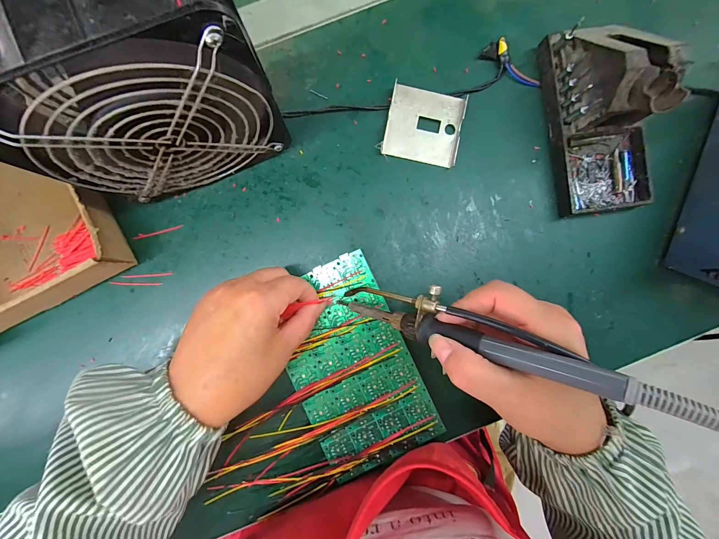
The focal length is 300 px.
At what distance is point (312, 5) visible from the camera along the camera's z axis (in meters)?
0.29

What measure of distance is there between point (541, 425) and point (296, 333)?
162 mm

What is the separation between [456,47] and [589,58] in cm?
11.0

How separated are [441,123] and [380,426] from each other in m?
0.28

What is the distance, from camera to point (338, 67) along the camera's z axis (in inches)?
11.26

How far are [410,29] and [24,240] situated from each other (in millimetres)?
401

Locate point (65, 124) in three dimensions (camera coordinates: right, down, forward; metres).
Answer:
(-0.151, -0.074, 0.156)

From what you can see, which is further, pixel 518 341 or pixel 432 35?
pixel 432 35

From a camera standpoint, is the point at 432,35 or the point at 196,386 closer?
the point at 196,386

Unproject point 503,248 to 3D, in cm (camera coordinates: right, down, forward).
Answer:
(13.5, -2.0, 28.5)

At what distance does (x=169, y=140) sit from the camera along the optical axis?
19.9 cm

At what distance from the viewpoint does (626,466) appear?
0.17 m

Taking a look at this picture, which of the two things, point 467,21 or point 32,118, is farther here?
point 467,21

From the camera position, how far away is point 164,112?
0.571 ft

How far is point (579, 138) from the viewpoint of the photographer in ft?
0.91

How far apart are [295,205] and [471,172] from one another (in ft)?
0.55

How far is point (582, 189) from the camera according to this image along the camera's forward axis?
0.28 metres

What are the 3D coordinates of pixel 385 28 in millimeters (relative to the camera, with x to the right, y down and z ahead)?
(25, -227, 286)

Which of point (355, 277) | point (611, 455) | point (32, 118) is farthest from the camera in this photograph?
point (355, 277)

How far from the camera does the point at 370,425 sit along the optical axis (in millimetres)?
265

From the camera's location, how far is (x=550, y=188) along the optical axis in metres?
0.29

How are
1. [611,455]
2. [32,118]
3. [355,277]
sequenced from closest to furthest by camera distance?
1. [32,118]
2. [611,455]
3. [355,277]

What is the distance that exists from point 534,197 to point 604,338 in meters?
0.15
